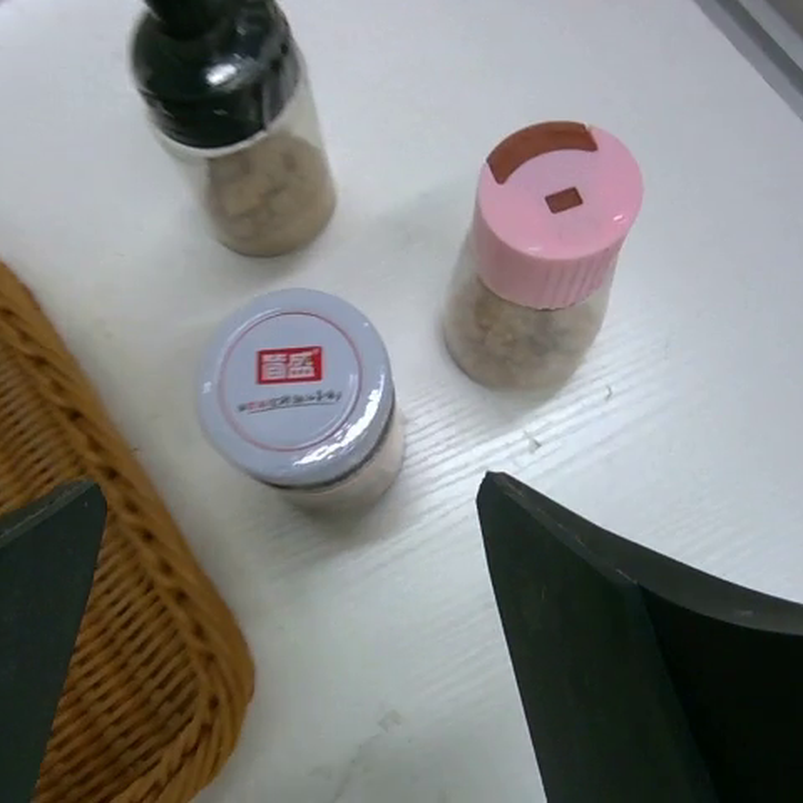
How far is the jar at (559, 199) located from the black shaker cap at (216, 62)?
A. 9 inches
B. 5 inches
B
What's the z-distance of the jar at (559, 199) from the camera?
A. 8 inches
B. 58 inches
C. 15 inches
D. 29 inches
A
Edge to edge, how wide is the jar at (559, 199)? Measure in inches. Roughly is fine.
2 inches
I'd like the distance from the camera to the black shaker cap at (216, 62).
A. 9 inches
B. 18 inches
C. 4 inches
A
